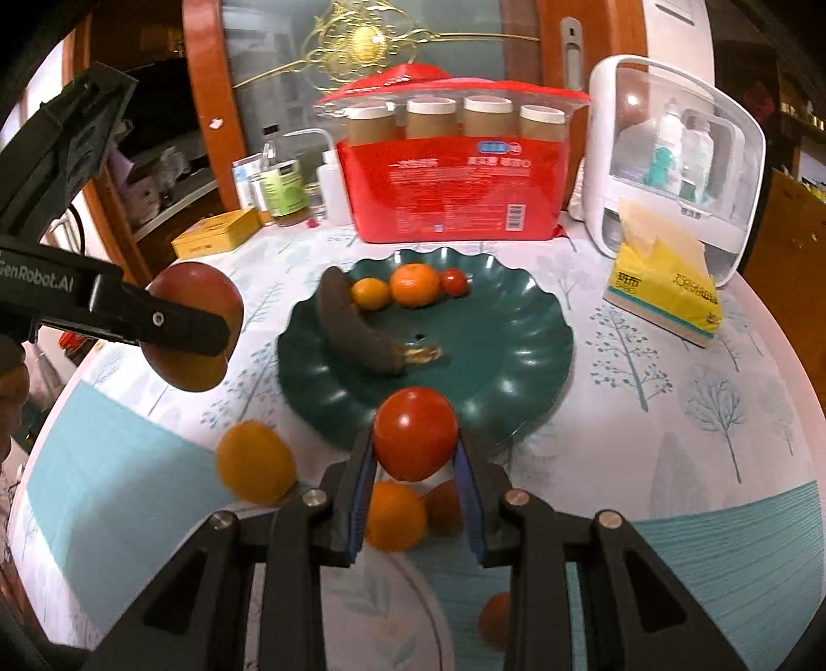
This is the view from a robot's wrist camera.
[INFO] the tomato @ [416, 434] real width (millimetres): 30
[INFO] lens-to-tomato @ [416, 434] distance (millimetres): 102
